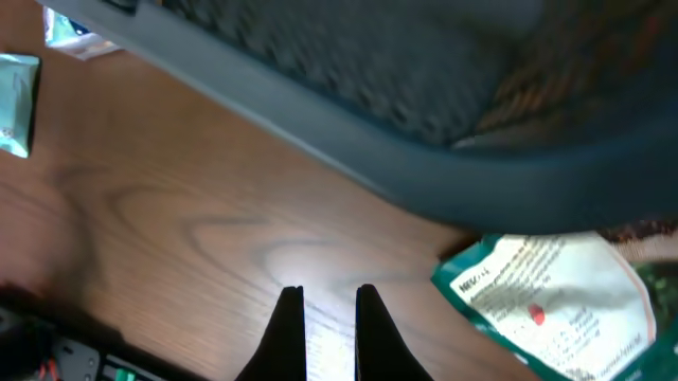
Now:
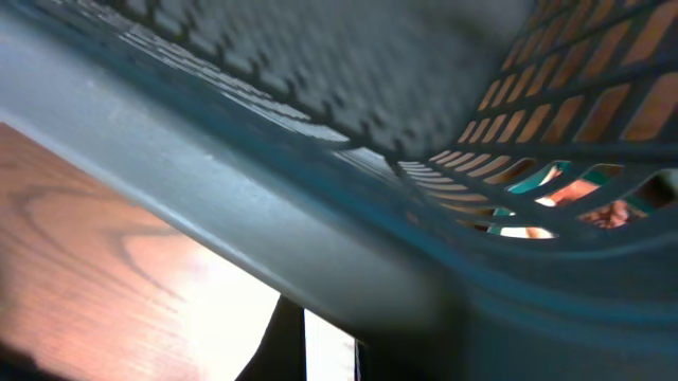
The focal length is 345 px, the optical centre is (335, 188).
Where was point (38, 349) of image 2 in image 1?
[124, 324]
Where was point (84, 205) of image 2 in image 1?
[161, 200]
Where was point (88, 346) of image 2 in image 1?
[164, 323]
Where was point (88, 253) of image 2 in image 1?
[164, 241]
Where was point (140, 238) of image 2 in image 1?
[207, 227]
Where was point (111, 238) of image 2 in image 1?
[183, 228]
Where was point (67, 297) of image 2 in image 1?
[147, 280]
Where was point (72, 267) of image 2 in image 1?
[152, 253]
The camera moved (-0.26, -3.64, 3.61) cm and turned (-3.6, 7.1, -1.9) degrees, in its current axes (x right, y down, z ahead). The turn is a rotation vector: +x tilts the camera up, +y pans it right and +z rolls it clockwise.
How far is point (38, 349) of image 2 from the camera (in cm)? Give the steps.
Match in image 1: (124, 324)
Lens distortion: small
With the camera's turn undone = (124, 324) rotated by (3.6, -7.1, 1.9) degrees = (62, 302)
Parallax in y = 302 - 349 = -47 px
Pixels from centre = 302 - 188 = 114 px
Depth = (focal length * move down - pixels from centre * move ahead) / parallax = (345 * (-3.64) - 114 * 3.61) / (-47) = (-1255.8 - 411.54) / (-47) = -1667.34 / (-47) = 35.5 cm
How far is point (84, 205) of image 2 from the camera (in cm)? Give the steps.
Match in image 1: (161, 200)
Lens distortion: small
With the camera's turn undone = (161, 200) rotated by (3.6, -7.1, 1.9) degrees = (103, 171)
Parallax in y = 171 - 205 = -34 px
Pixels from centre = 171 - 188 = -17 px
Depth = (focal length * move down - pixels from centre * move ahead) / parallax = (345 * (-3.64) - (-17) * 3.61) / (-34) = (-1255.8 - (-61.37)) / (-34) = -1194.43 / (-34) = 35.1 cm
